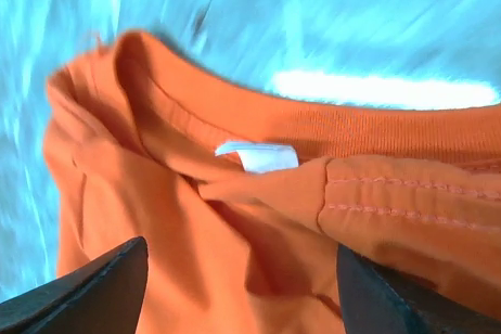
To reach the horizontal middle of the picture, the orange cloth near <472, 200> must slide left.
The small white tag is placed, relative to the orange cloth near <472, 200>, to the left in this shot.
